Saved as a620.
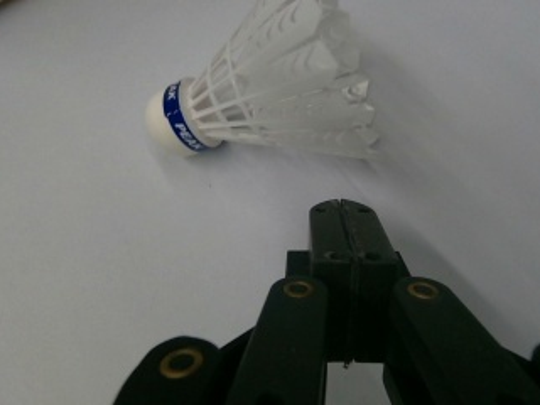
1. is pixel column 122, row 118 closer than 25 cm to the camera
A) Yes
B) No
A) Yes
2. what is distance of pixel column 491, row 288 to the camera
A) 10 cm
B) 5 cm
A) 10 cm
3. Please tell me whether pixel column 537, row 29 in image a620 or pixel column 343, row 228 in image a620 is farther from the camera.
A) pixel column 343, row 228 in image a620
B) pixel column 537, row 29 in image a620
B) pixel column 537, row 29 in image a620
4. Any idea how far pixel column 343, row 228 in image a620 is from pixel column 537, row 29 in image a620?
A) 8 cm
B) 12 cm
B) 12 cm
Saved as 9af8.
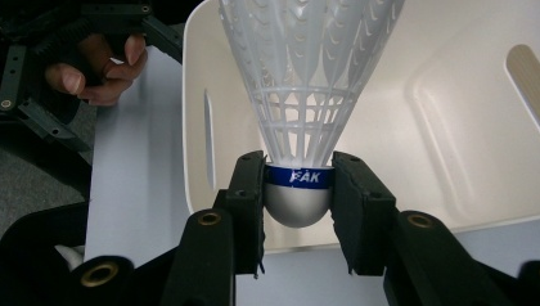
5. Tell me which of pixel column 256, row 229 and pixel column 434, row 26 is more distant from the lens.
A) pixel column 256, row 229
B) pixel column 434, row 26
B) pixel column 434, row 26
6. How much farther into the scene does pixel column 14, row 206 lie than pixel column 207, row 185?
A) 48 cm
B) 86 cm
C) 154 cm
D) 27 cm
B) 86 cm
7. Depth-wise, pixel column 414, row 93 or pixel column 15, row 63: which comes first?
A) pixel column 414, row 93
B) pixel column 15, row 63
B) pixel column 15, row 63
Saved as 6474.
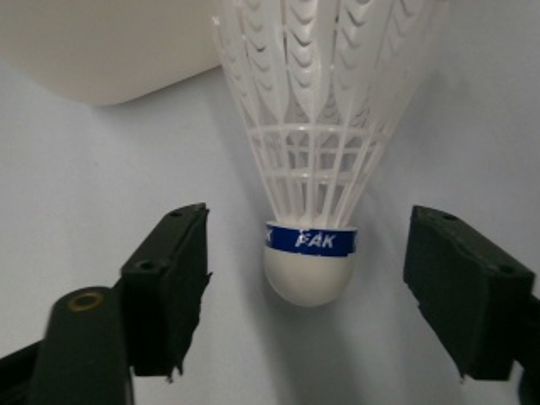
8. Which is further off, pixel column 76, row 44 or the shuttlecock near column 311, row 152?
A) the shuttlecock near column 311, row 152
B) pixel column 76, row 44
B) pixel column 76, row 44
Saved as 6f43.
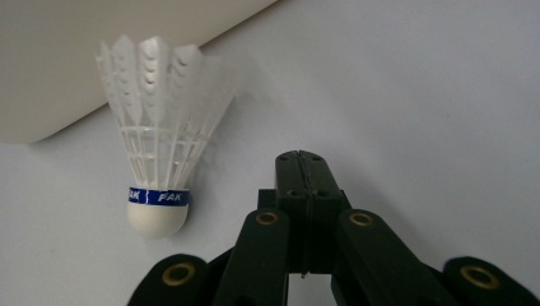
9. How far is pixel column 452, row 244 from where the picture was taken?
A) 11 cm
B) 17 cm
A) 11 cm
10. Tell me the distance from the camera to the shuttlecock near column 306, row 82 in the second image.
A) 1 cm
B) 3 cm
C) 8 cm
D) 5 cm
C) 8 cm
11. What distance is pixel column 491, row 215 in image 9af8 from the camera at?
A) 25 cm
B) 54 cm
A) 25 cm
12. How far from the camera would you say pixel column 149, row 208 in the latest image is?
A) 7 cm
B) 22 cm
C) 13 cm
C) 13 cm
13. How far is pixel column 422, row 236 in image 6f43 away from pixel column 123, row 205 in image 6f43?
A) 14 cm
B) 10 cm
A) 14 cm
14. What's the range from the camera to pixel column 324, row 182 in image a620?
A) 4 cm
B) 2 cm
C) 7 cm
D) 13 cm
D) 13 cm
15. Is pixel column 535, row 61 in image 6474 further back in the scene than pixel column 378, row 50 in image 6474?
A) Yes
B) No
A) Yes
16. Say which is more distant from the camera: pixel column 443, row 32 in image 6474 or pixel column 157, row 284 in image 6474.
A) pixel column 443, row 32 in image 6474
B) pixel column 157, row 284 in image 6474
A) pixel column 443, row 32 in image 6474
